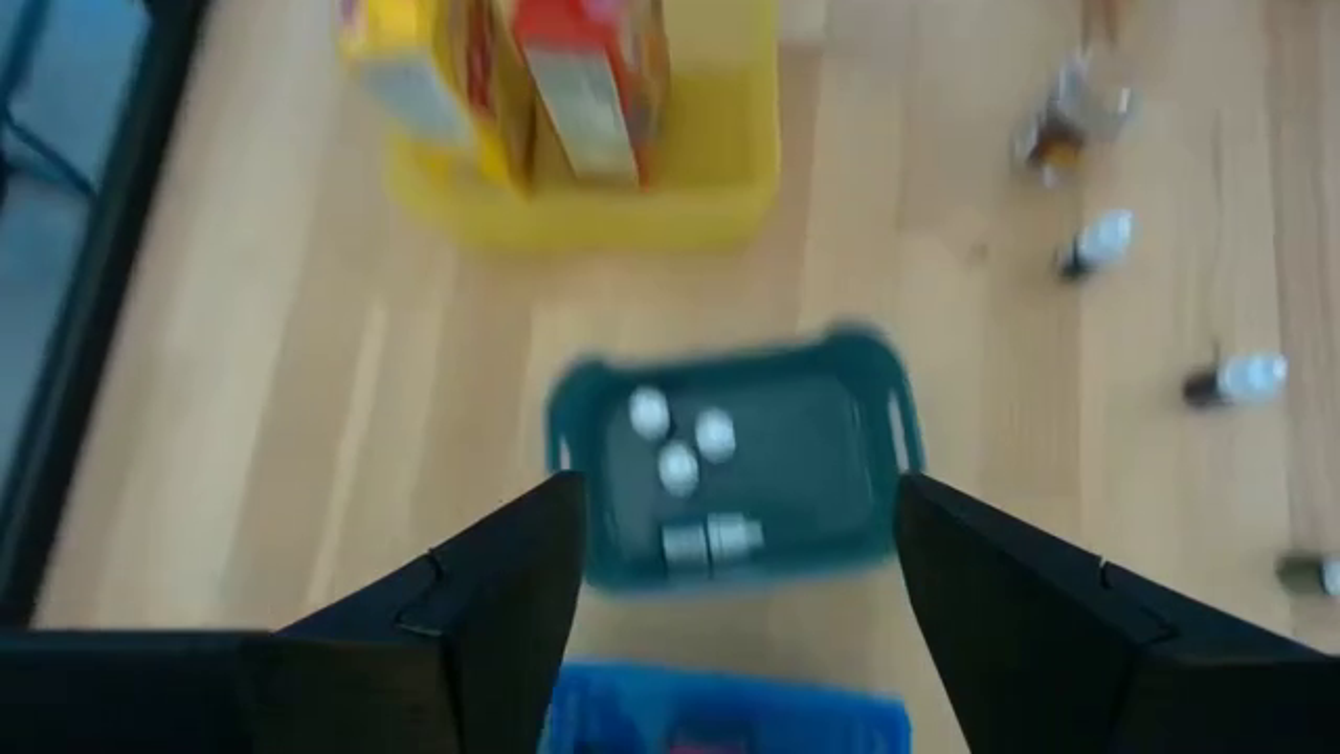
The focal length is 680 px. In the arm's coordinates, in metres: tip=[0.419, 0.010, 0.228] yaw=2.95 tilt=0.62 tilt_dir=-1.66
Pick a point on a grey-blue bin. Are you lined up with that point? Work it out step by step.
Grey-blue bin: at (721, 486)
Going straight down, the gripper lands at: (733, 545)
Gap right in the picture: about -0.005 m
Gap up in the picture: about 0.029 m
Picture right, in the arm's axes = (cos(yaw), sin(yaw)) = (cos(2.95), sin(2.95)) = (-0.982, 0.190)
Picture up, in the arm's axes = (-sin(yaw), cos(yaw)) = (-0.190, -0.982)
Move = gap right * picture right + gap up * picture up = -0.005 * (-0.982, 0.190) + 0.029 * (-0.190, -0.982) = (-0.001, -0.029) m
Target = tip + move = (0.419, 0.010) + (-0.001, -0.029) = (0.418, -0.019) m
Length of the move = sqrt((-0.001)^2 + (-0.029)^2) = 0.029 m
Lined up (within 0.02 m)? 0.029 >= 0.02, so no
